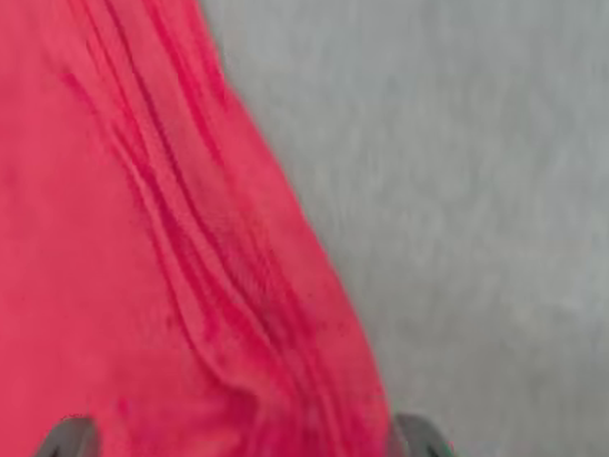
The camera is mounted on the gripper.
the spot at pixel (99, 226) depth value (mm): 203
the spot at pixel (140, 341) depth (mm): 195
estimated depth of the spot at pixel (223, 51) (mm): 218
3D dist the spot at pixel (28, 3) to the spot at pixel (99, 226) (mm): 76
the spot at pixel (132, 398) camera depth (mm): 190
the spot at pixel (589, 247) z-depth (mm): 200
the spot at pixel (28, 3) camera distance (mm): 222
